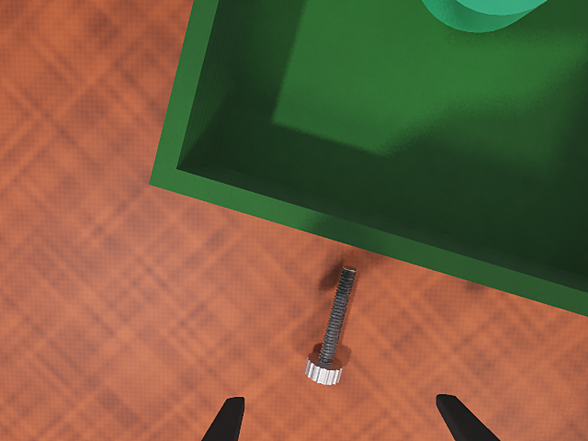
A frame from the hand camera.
Input: 0.07 m: is the bolt at (x=325, y=359) farther than that from the camera? Return a boolean.
Output: True
Input: What's the depth of the surface at (x=345, y=349) in this frame?
Output: ~0.175 m
Input: Can you tell how far the surface at (x=30, y=422) is from the camera?
Output: ~0.187 m
Input: Give an estimate of the distance between the surface at (x=70, y=232) and the bolt at (x=325, y=359).
Output: ~0.114 m
Input: how far away is the surface at (x=240, y=382) from the camera in this shot
Output: ~0.180 m
Input: The surface at (x=345, y=349) to the surface at (x=324, y=355), how far?
Output: ~0.013 m
Input: How far is the surface at (x=570, y=333) from me, looking through this camera?
Output: ~0.170 m
Input: Say the depth of the surface at (x=324, y=355).
Output: ~0.166 m
